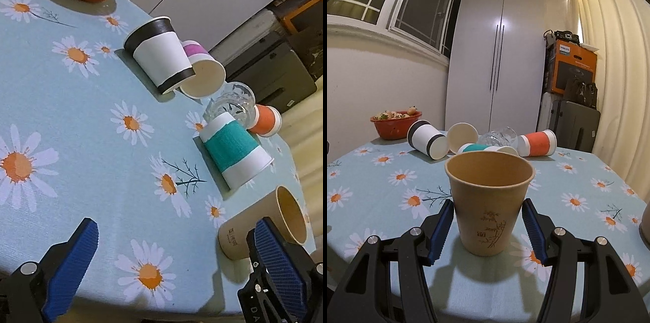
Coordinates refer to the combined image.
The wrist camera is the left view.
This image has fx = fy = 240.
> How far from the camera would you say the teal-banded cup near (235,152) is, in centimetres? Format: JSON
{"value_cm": 29.6}
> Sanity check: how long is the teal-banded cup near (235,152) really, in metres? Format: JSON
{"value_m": 0.094}
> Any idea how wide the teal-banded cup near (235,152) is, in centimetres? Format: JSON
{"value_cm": 6.2}
